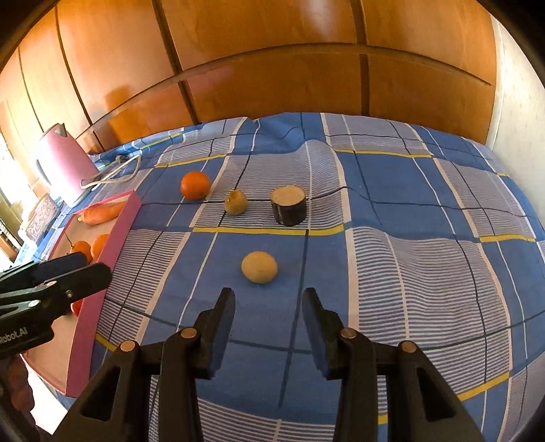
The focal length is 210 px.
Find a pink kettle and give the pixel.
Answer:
(65,160)

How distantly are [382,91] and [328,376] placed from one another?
47.8 cm

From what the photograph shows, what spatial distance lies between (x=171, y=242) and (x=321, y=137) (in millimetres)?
269

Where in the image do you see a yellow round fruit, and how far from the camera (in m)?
(259, 267), 0.160 m

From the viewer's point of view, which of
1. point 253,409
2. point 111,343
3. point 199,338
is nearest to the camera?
point 199,338

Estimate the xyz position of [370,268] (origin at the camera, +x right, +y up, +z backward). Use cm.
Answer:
(8.1, -2.4, -15.0)

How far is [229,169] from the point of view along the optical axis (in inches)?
11.74

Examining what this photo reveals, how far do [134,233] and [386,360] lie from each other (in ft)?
0.98

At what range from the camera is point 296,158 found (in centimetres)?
28.0

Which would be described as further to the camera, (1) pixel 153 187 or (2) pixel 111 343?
(1) pixel 153 187

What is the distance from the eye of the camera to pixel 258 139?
322mm

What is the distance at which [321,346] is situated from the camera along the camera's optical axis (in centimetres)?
7.4

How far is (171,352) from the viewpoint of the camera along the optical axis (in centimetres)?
6.3

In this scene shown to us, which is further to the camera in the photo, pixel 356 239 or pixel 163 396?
pixel 356 239

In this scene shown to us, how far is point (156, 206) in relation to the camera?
0.28m

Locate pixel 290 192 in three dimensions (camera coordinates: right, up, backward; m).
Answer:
(0.022, 0.044, -0.202)

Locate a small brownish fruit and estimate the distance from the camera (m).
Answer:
[236,202], 0.219 m

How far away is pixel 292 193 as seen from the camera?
0.20 m

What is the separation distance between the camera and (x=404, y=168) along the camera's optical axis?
23.3 cm

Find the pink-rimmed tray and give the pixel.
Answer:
(119, 224)

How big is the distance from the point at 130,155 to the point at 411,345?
0.70 metres
